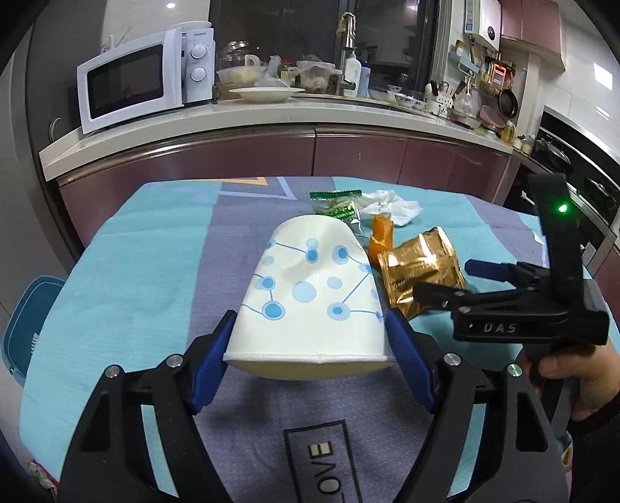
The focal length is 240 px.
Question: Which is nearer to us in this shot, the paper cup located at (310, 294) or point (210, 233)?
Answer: The paper cup located at (310, 294).

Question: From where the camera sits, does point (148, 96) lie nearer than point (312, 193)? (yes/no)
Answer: No.

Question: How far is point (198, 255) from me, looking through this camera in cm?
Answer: 22.3cm.

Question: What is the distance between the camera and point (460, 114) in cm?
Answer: 98.9cm.

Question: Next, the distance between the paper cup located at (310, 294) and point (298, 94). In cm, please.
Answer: 105.8cm.

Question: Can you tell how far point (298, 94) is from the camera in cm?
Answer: 89.1cm.

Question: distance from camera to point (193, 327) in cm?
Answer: 16.4cm.

